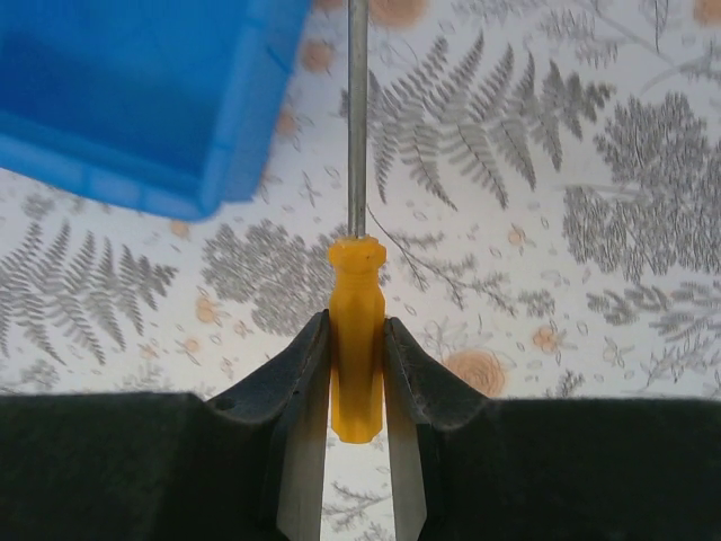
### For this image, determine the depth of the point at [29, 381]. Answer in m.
0.312

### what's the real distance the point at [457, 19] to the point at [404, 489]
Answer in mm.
254

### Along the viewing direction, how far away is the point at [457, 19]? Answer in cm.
25.2

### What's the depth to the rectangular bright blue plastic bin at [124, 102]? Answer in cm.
27.3

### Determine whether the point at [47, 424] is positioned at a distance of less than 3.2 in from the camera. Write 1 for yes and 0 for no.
1

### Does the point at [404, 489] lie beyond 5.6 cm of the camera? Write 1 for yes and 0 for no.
1

